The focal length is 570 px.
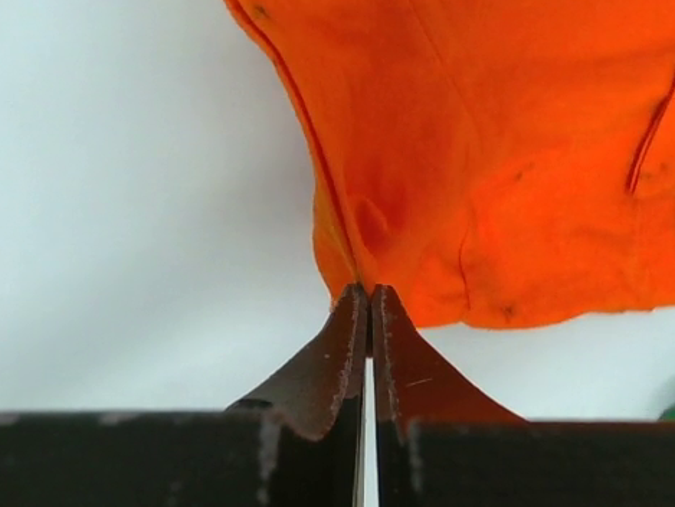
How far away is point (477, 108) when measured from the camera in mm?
237

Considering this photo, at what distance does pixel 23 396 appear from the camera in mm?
256

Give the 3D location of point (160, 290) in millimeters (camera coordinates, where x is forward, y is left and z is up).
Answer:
(256, 79, -17)

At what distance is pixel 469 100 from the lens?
237mm

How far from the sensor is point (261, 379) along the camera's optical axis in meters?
0.28

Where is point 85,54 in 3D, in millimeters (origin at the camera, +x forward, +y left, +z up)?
(227, 98, 78)

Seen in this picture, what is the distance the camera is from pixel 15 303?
9.64 inches

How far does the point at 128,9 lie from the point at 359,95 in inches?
3.84

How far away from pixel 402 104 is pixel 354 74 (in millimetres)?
25

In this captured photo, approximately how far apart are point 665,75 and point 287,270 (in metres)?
0.20

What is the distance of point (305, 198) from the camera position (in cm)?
25.4

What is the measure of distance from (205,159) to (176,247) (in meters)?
0.04

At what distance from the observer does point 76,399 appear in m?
0.26

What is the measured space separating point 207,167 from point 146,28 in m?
0.06

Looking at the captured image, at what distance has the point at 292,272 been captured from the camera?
0.27 meters

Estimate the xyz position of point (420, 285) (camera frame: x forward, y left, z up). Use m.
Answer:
(0.261, -0.040, -0.015)

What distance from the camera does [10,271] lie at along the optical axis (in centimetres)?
24.1

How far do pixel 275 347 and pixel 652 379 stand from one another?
230 mm
